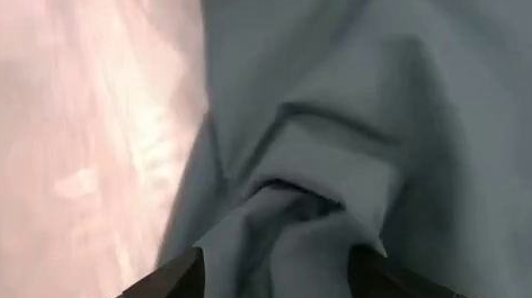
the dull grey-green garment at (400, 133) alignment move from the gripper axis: 47 mm right and 34 mm up
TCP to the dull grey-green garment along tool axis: 36 mm
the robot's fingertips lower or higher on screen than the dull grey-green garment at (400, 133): lower
